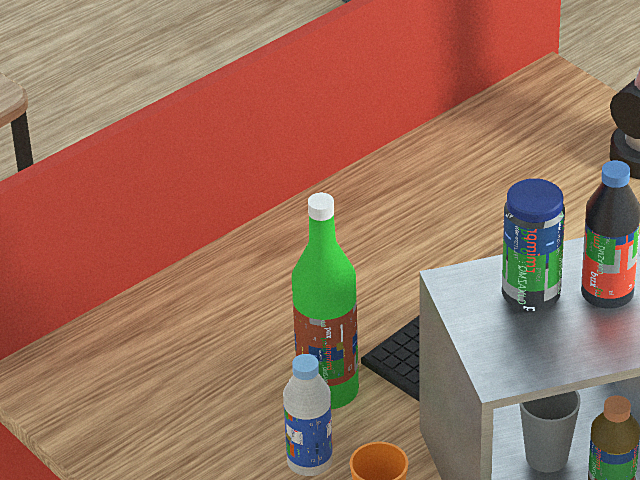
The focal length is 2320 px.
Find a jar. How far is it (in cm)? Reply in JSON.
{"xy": [533, 244], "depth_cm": 250.1}
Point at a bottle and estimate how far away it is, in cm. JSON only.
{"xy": [614, 442], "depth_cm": 262.8}
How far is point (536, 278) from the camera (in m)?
2.533
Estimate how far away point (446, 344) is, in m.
2.571
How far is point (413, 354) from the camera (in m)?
2.875
